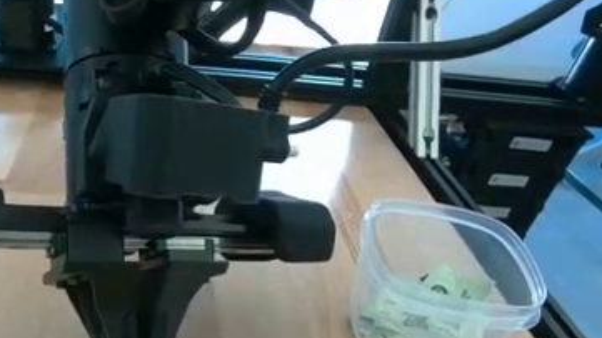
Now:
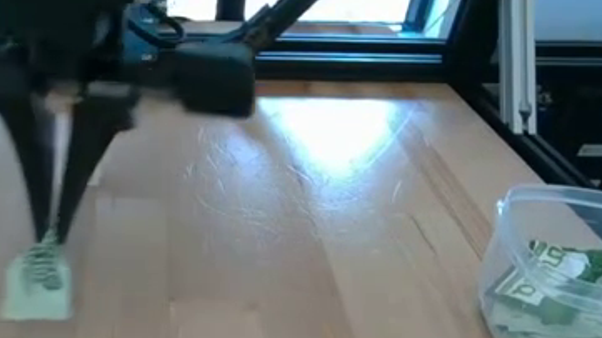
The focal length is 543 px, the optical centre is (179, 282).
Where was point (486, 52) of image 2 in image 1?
[402, 80]
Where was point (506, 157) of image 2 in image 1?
[403, 177]
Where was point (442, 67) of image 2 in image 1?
[363, 91]
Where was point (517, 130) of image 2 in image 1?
[421, 154]
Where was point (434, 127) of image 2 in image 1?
[343, 146]
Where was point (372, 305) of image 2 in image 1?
[244, 305]
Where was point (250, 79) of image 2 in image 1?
moved
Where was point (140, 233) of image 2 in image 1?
hidden
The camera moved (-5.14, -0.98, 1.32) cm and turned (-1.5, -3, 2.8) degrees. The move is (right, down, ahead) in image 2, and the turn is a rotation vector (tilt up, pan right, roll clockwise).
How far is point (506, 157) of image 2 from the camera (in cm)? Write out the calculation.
Match in image 1: (403, 177)
Lens distortion: small
Corrected for the turn = (403, 177) rotated by (1.5, 3, -2.8) degrees = (432, 148)
Shift in x = 432 - 506 = -74 px
Pixels from centre = 432 - 179 = 253 px
Depth = (focal length * move right - pixels from centre * move ahead) / shift = (543 * (-5.14) - 253 * 1.32) / (-74) = (-2791.02 - 333.96) / (-74) = -3124.98 / (-74) = 42.2 cm
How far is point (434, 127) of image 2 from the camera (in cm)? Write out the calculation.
Match in image 1: (343, 146)
Lens distortion: small
Corrected for the turn = (343, 146) rotated by (1.5, 3, -2.8) degrees = (368, 120)
Shift in x = 368 - 434 = -66 px
Pixels from centre = 368 - 179 = 189 px
Depth = (focal length * move right - pixels from centre * move ahead) / shift = (543 * (-5.14) - 189 * 1.32) / (-66) = (-2791.02 - 249.48) / (-66) = -3040.5 / (-66) = 46.1 cm
